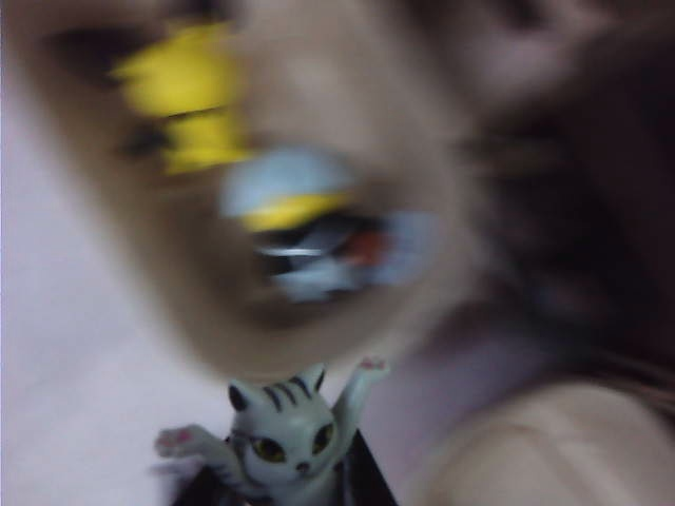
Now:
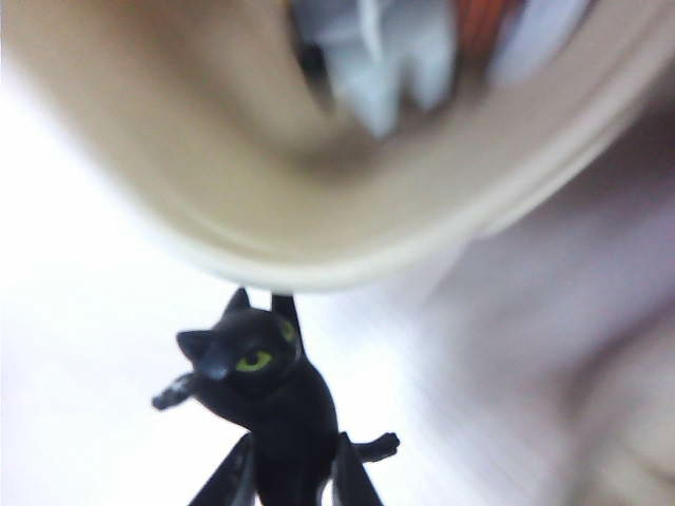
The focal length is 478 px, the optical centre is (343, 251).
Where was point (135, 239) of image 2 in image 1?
[135, 363]
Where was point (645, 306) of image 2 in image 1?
[446, 419]
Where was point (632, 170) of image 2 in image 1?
[436, 342]
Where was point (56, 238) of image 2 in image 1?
[75, 358]
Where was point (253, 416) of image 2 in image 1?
moved
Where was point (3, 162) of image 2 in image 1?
[48, 304]
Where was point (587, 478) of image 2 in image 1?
out of view
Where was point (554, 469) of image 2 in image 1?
out of view
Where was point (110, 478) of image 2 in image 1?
out of view
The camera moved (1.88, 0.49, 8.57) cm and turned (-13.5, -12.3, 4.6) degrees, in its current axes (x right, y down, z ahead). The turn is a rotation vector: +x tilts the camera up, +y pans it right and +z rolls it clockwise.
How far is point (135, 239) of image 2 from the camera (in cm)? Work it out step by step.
In image 1: (135, 363)
Lens distortion: small
Corrected for the turn = (135, 363) rotated by (13.5, 12.3, -4.6) degrees = (257, 256)
Parallax in x = 257 - 135 = 122 px
Pixels from centre = 257 - 343 = -86 px
Depth = (focal length · move right - pixels from centre · move ahead) / parallax = (478 · 1.88 - (-86) · 8.57) / 122 = (898.64 - (-737.02)) / 122 = 1635.66 / 122 = 13.4 cm
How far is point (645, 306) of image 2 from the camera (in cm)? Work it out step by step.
In image 1: (446, 419)
Lens distortion: small
Corrected for the turn = (446, 419) rotated by (13.5, 12.3, -4.6) degrees = (561, 294)
Parallax in x = 561 - 645 = -84 px
Pixels from centre = 561 - 343 = 218 px
Depth = (focal length · move right - pixels from centre · move ahead) / parallax = (478 · 1.88 - 218 · 8.57) / (-84) = (898.64 - 1868.26) / (-84) = -969.62 / (-84) = 11.5 cm
